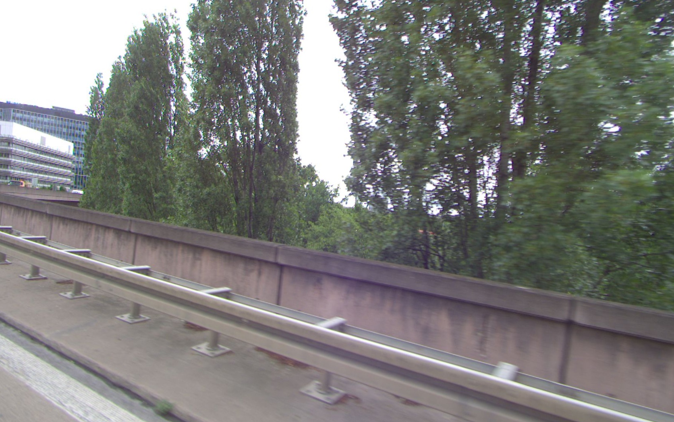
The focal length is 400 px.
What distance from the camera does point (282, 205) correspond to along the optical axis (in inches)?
551

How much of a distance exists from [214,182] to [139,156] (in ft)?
35.3

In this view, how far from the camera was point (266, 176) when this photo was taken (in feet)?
45.8

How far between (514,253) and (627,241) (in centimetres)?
174

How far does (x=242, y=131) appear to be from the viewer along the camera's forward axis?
535 inches

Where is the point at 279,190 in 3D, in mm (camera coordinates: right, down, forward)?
(-2101, -705, 14425)

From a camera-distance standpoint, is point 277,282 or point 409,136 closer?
point 277,282

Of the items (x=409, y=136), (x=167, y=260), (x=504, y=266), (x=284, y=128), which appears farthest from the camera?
(x=284, y=128)

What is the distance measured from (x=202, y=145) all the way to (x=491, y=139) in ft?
40.1

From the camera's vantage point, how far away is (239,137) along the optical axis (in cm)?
1413

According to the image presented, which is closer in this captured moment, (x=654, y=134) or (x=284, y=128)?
(x=654, y=134)

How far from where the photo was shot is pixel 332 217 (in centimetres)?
3094

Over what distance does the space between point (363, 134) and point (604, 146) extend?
4162mm

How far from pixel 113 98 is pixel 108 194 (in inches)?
328

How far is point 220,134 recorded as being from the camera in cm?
1296

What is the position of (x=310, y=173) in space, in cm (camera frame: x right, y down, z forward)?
(-295, -398, 4382)

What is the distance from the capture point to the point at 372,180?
7261mm

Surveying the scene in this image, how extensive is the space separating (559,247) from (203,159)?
44.0ft

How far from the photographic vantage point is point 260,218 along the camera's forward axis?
14679mm

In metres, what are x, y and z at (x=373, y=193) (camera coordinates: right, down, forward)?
(0.69, -0.33, 7.58)

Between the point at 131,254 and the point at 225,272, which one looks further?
the point at 131,254

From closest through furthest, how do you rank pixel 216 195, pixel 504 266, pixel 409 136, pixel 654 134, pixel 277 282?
pixel 654 134 < pixel 504 266 < pixel 277 282 < pixel 409 136 < pixel 216 195

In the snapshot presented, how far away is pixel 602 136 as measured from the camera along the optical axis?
3.94 meters
